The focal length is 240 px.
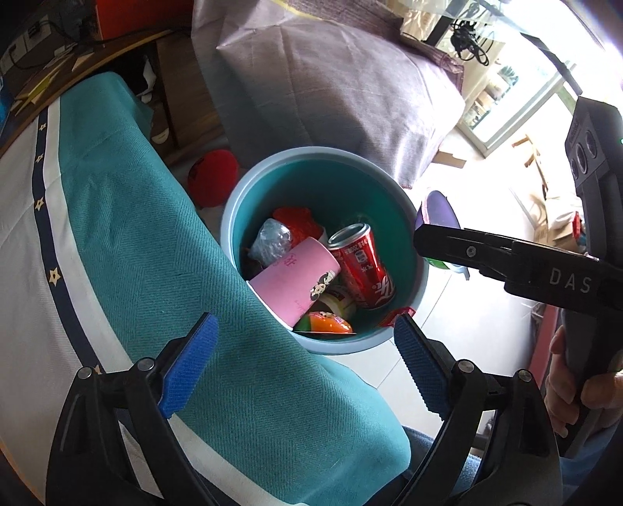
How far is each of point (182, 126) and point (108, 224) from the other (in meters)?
0.46

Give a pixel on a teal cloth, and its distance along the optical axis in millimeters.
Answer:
[136,234], 146 millimeters

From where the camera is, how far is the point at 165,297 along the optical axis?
0.14 m

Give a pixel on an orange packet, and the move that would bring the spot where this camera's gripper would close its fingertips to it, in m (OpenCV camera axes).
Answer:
[325, 325], offset (0.022, 0.041, 0.111)

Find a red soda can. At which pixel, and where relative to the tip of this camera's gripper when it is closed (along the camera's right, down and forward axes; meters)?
(362,269), offset (0.063, -0.017, 0.125)

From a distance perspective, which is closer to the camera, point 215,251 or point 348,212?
point 215,251

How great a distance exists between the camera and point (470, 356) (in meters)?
0.71

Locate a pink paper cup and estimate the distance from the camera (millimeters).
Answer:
(296, 284), 233 millimeters

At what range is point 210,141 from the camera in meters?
0.59

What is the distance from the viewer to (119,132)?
0.543ft

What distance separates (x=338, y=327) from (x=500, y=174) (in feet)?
5.84

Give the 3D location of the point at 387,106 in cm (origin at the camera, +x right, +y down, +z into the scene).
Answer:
(12.1, -21.5, 28.8)

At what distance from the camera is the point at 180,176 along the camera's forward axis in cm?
58.3

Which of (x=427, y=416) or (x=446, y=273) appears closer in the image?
(x=427, y=416)

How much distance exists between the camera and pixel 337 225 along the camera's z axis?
37.5 centimetres

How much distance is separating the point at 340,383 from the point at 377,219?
23.2 centimetres

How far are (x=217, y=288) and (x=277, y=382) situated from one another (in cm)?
7.3

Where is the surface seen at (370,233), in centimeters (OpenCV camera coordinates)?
(7.4, -2.1, 26.0)

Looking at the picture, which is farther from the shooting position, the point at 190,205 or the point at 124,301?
the point at 190,205

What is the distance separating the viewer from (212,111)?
1.639 ft

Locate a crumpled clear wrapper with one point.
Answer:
(273, 239)

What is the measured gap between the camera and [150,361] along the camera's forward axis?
0.226 ft
